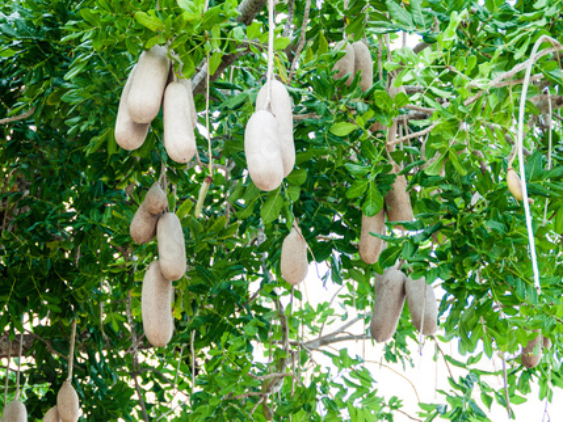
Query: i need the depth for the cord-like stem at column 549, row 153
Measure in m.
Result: 4.66
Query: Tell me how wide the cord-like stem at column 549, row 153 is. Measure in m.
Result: 0.01
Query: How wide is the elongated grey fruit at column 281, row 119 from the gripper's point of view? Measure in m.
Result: 0.14
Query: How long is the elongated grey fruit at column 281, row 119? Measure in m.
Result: 0.35
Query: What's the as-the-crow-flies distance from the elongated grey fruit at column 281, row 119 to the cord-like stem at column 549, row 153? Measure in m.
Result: 1.32
